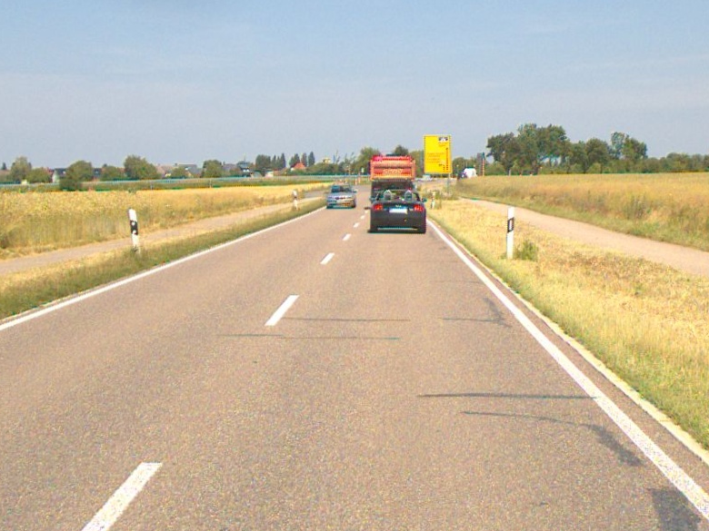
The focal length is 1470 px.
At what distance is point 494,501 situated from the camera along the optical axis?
710cm

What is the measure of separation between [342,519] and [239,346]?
716 centimetres

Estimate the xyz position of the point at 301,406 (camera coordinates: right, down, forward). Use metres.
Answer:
(-0.36, 0.93, 10.23)

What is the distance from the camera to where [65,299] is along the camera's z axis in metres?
19.7

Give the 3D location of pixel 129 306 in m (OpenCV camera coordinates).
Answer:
(-2.77, 0.47, 18.36)

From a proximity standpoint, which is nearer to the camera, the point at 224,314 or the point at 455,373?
the point at 455,373

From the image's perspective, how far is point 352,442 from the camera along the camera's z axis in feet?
28.5

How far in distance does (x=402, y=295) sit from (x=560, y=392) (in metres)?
9.22

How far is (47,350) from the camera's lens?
44.5ft

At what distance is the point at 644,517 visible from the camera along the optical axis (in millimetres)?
6764

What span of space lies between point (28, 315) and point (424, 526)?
11172 millimetres

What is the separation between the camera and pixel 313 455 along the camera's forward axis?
27.2 ft

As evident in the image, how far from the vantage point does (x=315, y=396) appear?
1089cm

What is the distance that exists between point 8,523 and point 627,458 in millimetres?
3562

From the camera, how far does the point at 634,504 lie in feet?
23.3

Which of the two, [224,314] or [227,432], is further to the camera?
[224,314]

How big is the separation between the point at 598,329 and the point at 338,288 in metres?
7.04

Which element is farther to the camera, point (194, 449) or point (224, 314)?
point (224, 314)

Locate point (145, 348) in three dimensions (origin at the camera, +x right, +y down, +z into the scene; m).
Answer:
(-1.92, 0.72, 13.72)

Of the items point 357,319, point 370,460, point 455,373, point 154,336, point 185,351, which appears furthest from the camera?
point 357,319

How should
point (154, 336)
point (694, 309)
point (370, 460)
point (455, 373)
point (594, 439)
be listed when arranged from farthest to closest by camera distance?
1. point (694, 309)
2. point (154, 336)
3. point (455, 373)
4. point (594, 439)
5. point (370, 460)

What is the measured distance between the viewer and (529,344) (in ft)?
46.9

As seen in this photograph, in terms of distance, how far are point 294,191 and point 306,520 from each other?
236ft
